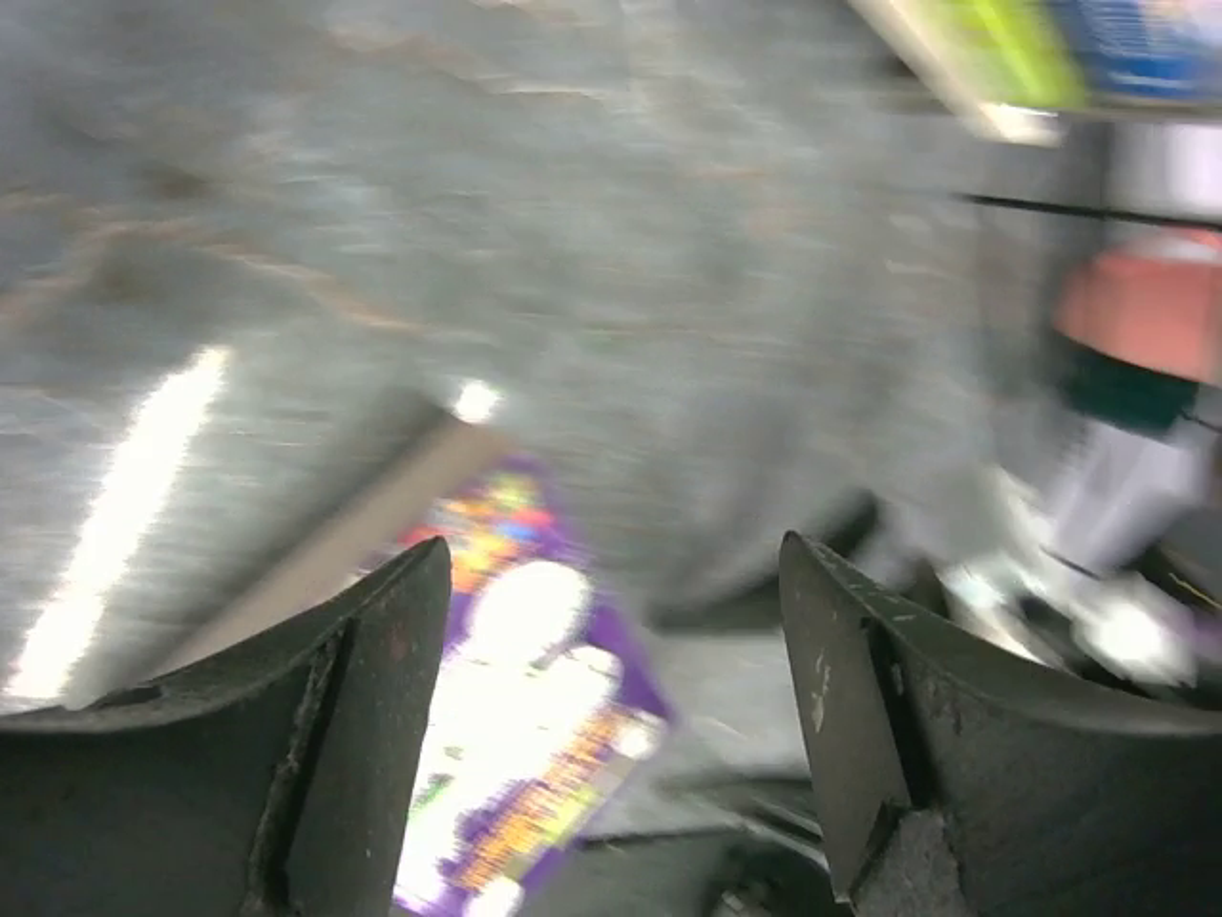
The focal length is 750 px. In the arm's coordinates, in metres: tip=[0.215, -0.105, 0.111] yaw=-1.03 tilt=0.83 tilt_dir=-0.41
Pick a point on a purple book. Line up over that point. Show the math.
Purple book: pixel (548, 707)
Spot straight below the gripper: (369, 408)
Error right in the picture ≈ 0.045 m
Error up in the picture ≈ -0.132 m
Picture right, in the arm's axes = (cos(yaw), sin(yaw)) = (cos(-1.03), sin(-1.03)) = (0.515, -0.857)
Picture up, in the arm's axes = (-sin(yaw), cos(yaw)) = (0.857, 0.515)
Move = error right * picture right + error up * picture up = 0.045 * (0.515, -0.857) + (-0.132) * (0.857, 0.515) = (-0.090, -0.107) m
Target = tip + move = (0.215, -0.105) + (-0.090, -0.107) = (0.125, -0.212) m
Distance to move = sqrt((-0.090)^2 + (-0.107)^2) = 0.140 m
Lined up before the move (within 0.02 m)? 0.140 >= 0.02, so no
